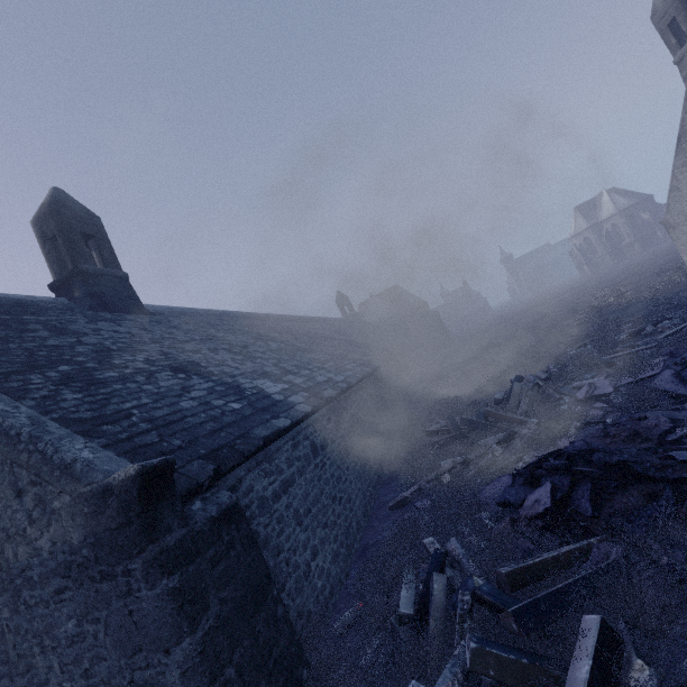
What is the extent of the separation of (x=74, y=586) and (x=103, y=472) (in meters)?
1.20

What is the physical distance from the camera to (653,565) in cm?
337

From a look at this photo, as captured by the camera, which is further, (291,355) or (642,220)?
(642,220)

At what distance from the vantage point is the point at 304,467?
22.2 ft

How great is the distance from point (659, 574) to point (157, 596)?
176 inches

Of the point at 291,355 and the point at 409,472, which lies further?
the point at 291,355

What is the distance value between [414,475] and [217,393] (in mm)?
4974

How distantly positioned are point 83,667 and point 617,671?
15.5 ft

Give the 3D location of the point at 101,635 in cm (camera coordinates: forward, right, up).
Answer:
(343, -230, -278)

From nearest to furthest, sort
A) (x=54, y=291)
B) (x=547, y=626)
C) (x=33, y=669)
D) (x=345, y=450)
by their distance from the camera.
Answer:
(x=547, y=626) < (x=33, y=669) < (x=345, y=450) < (x=54, y=291)

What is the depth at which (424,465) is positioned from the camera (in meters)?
9.40

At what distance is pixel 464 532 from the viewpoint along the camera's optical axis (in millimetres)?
5361

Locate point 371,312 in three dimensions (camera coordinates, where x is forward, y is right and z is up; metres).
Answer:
(53.27, 4.05, 4.56)

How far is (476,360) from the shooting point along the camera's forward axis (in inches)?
844

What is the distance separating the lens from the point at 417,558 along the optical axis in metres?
5.43

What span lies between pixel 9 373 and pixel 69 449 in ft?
9.51

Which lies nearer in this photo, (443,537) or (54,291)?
(443,537)

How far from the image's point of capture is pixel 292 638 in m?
4.15

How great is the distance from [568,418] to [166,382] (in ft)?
27.9

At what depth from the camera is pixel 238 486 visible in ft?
16.3

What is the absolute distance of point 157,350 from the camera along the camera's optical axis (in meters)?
8.57

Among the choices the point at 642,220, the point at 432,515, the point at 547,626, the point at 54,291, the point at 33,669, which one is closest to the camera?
the point at 547,626

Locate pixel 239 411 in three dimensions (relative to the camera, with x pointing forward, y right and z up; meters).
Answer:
(6.49, -1.88, -1.23)
